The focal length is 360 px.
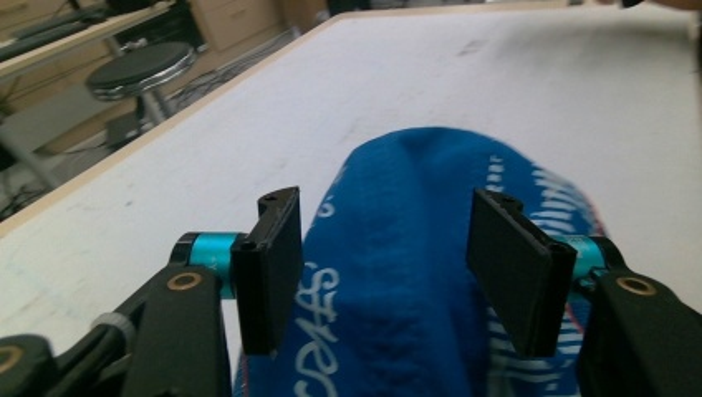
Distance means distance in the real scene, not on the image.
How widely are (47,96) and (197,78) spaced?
1.288 meters

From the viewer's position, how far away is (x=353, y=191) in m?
0.108

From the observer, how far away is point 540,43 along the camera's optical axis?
421 millimetres

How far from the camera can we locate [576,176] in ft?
0.804

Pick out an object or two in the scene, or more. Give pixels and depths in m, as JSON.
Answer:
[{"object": "blue cap", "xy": [398, 273], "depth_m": 0.089}]

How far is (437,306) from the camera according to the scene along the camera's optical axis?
0.084 meters

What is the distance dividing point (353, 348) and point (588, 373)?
0.158 ft

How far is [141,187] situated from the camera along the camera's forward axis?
35.3 centimetres

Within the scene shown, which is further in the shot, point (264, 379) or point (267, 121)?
point (267, 121)

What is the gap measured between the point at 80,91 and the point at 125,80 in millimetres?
932

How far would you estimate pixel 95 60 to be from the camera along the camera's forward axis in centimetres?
188.7

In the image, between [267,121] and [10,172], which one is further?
[10,172]

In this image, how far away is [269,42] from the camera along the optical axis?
10.197ft

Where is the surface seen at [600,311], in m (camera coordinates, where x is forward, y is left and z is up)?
(0.062, -0.043, -0.020)

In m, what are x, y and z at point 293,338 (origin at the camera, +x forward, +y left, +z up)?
(0.087, 0.014, -0.034)

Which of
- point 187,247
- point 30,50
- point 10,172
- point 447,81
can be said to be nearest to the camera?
point 187,247

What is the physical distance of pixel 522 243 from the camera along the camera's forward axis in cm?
7.4

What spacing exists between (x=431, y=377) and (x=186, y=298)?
0.054m
